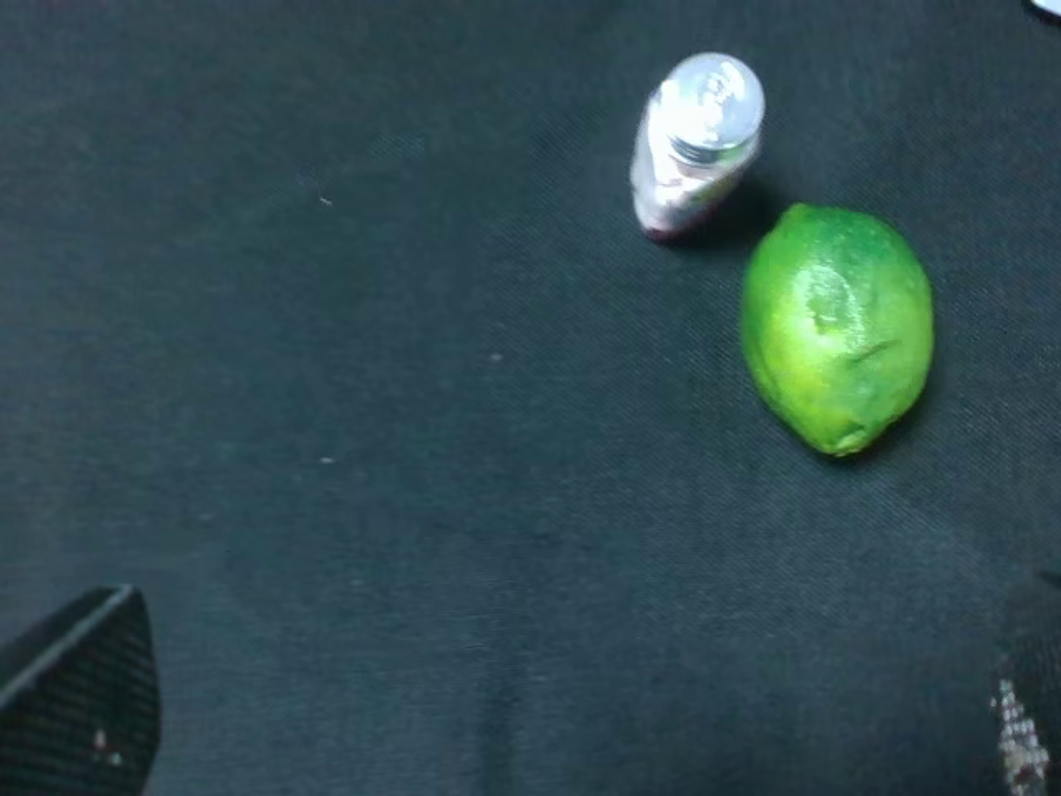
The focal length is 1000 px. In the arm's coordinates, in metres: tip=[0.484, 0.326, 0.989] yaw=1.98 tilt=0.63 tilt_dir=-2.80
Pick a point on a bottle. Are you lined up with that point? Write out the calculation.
Bottle: pixel (697, 146)
Going straight down, the gripper lands at: (511, 638)
Error right in the image ≈ 0.053 m
Error up in the image ≈ 0.144 m
Image right, in the arm's axes = (cos(yaw), sin(yaw)) = (cos(1.98), sin(1.98)) = (-0.398, 0.917)
Image up, in the arm's axes = (-sin(yaw), cos(yaw)) = (-0.917, -0.398)
Move = error right * image right + error up * image up = 0.053 * (-0.398, 0.917) + 0.144 * (-0.917, -0.398) = (-0.153, -0.009) m
Goal = tip + move = (0.484, 0.326) + (-0.153, -0.009) = (0.331, 0.317) m
Length of the move = sqrt((-0.153)^2 + (-0.009)^2) = 0.153 m
Lined up (within 0.02 m)? 0.153 >= 0.02, so no
